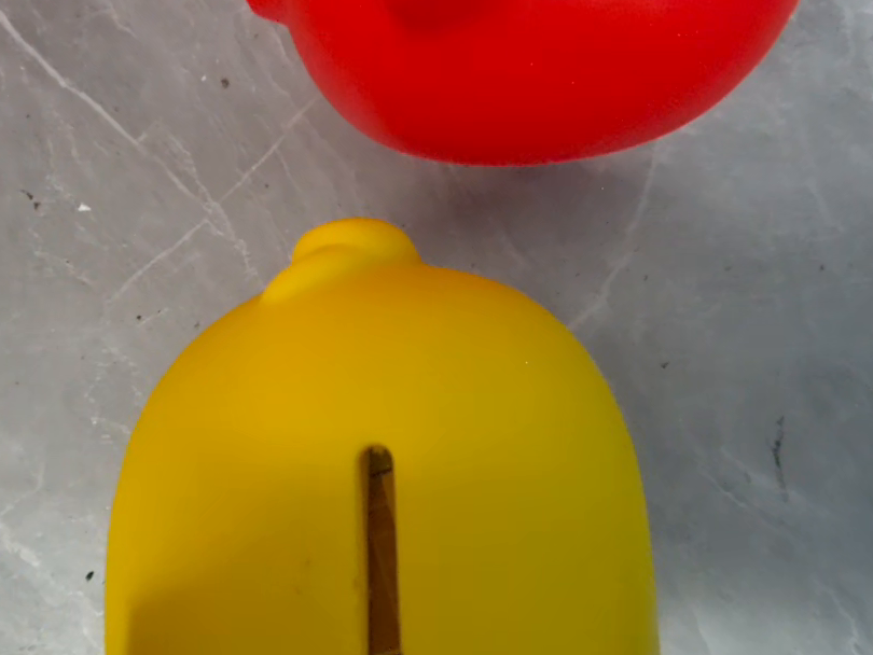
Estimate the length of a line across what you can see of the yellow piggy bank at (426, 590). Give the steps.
Real size ~ 7.7 cm
Endpoints: (106, 590), (652, 590)
Size in pixels = 652 - 106 = 546 px
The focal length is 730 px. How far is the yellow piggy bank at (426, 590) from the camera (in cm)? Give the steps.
Distance = focal length * real size / size in pixels = 730 * 7.7 / 546 = 10.3 cm
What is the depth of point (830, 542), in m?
0.196
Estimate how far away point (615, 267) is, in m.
0.203
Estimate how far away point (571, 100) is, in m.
0.135
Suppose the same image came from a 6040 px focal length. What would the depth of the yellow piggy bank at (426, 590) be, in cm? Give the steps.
Distance = focal length * real size / size in pixels = 6040 * 7.7 / 546 = 85.2 cm
